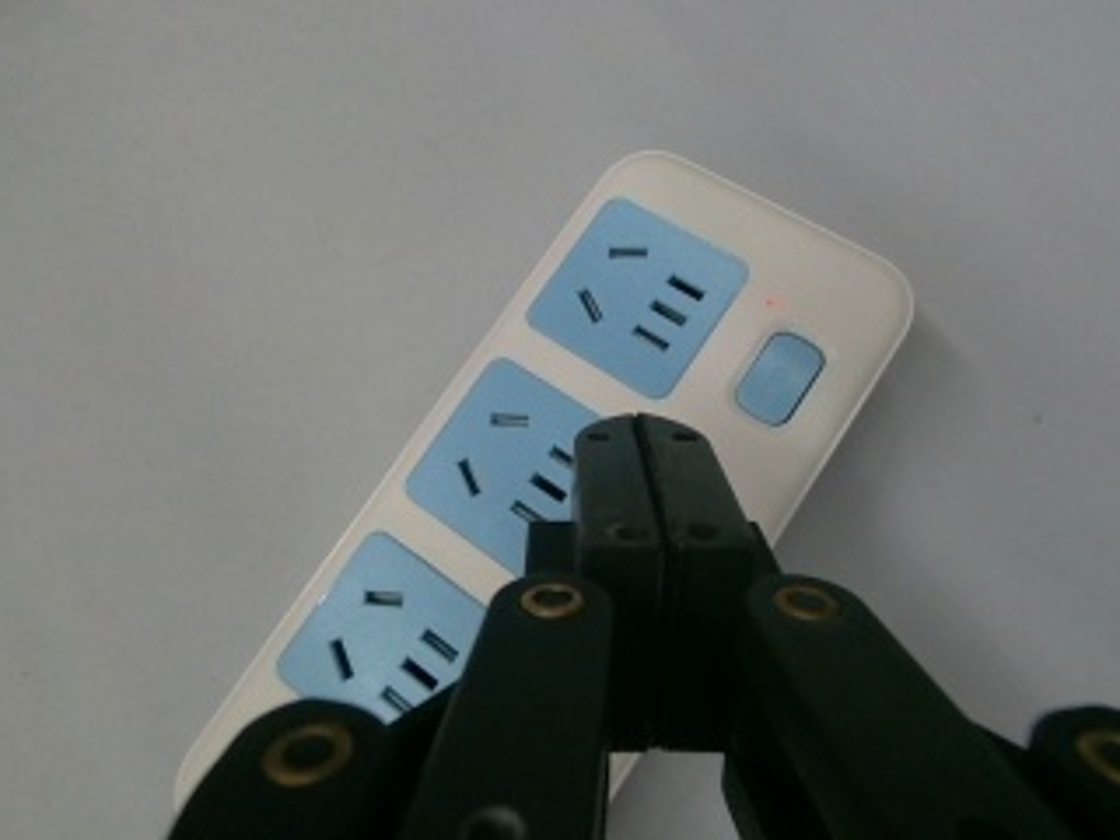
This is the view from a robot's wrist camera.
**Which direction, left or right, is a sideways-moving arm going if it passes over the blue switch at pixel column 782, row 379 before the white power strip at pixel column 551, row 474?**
Left

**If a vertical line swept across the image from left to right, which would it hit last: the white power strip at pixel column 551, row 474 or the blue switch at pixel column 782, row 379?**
The blue switch

